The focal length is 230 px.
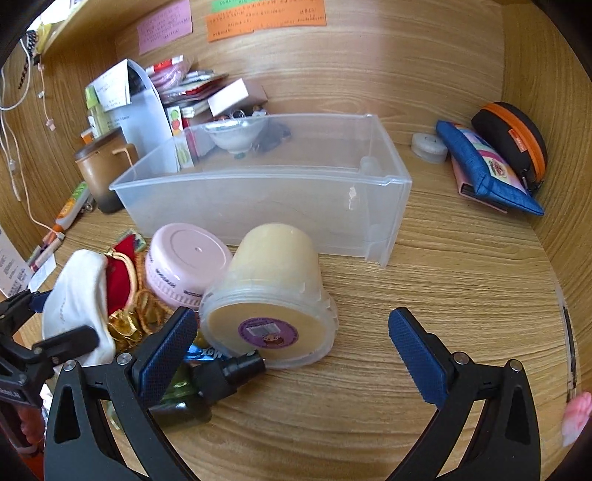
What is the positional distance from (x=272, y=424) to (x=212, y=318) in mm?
72

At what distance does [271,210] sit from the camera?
0.16 meters

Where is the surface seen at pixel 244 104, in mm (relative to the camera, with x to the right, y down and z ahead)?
(-76, -224, 309)

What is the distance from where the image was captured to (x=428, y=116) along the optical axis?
293 millimetres

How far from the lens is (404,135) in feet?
1.09

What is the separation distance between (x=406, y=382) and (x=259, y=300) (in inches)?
4.12

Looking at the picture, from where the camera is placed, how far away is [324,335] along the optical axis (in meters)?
0.10

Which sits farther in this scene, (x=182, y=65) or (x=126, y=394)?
(x=182, y=65)

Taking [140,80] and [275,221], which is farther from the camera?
[140,80]

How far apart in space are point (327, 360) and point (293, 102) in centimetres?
38.6

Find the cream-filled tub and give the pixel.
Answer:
(273, 292)

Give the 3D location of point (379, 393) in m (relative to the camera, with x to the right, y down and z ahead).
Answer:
(0.051, 0.086, 0.107)

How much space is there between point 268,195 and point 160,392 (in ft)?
0.42

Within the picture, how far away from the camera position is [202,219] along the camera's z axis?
0.18m

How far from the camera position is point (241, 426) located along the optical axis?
0.10 meters

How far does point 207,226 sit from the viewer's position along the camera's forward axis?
0.625ft

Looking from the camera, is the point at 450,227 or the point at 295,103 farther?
the point at 295,103

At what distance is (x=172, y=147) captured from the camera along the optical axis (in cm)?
24.9
